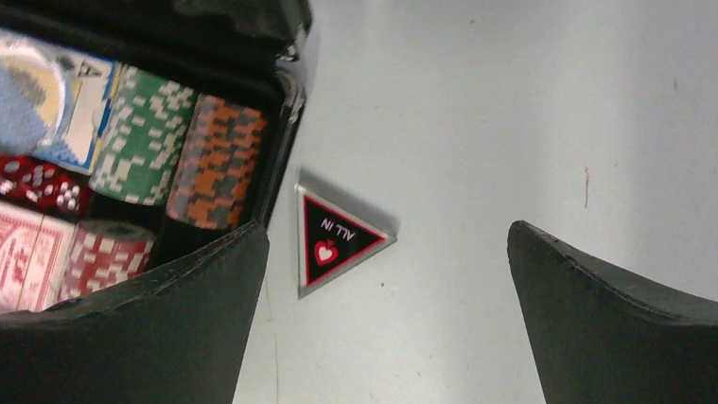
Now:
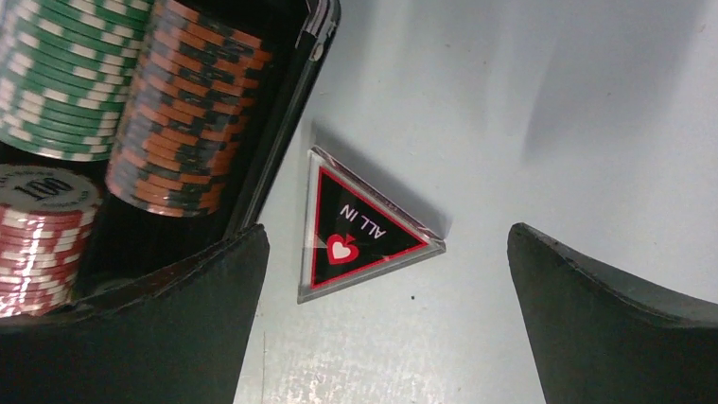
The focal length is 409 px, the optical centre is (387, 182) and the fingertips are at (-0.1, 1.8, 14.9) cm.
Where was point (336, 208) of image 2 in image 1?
[318, 223]
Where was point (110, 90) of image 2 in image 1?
[168, 156]
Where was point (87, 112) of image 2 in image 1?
[154, 171]
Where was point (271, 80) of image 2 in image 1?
[268, 137]
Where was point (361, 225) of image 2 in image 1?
[336, 232]
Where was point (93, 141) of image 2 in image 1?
[156, 190]
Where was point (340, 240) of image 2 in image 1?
[323, 245]
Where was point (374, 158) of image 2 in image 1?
[340, 185]
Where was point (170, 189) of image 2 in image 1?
[209, 209]
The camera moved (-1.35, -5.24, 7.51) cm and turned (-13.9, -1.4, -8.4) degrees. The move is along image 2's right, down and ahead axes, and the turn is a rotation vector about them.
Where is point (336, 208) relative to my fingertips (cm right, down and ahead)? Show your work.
In image 1: (318, 223)
Lens distortion: small
Without the rotation = (318, 223) rotated by (13.9, 1.4, 8.4) degrees = (330, 114)
Disparity in y = 114 - 208 = -94 px
Pixels from centre = 114 - 182 = -68 px
Depth = (focal length × move down - pixels from centre × move ahead) / disparity = (409 × (-5.24) - (-68) × 7.51) / (-94) = (-2143.16 - (-510.68)) / (-94) = -1632.48 / (-94) = 17.4 cm
Right of the camera = (x - centre x) × depth / focal length = (336 - 387) × 17.4 / 409 = -2.2 cm
Down from the camera = (y - centre y) × depth / focal length = (208 - 182) × 17.4 / 409 = 1.1 cm
Offset = (right, down, depth) - fingertips = (-2.2, 1.1, 17.4) - (-0.1, 1.8, 14.9) = (-2.1, -0.7, 2.5) cm
Between the fingers? no
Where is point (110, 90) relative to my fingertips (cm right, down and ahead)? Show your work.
In image 1: (168, 156)
Lens distortion: small
Without the rotation = (168, 156) rotated by (13.9, 1.4, 8.4) degrees = (183, 21)
Disparity in x = 183 - 110 = 73 px
Pixels from centre = 183 - 387 = -204 px
Depth = (focal length × move right - pixels from centre × move ahead) / disparity = (409 × (-1.35) - (-204) × 7.51) / 73 = (-552.15 - (-1532.04)) / 73 = 979.89 / 73 = 13.4 cm
Right of the camera ≈ -9.2 cm
Down from the camera ≈ -3.1 cm
Offset = (right, down, depth) - fingertips = (-9.2, -3.1, 13.4) - (-0.1, 1.8, 14.9) = (-9.1, -4.9, -1.5) cm
Between the fingers? no
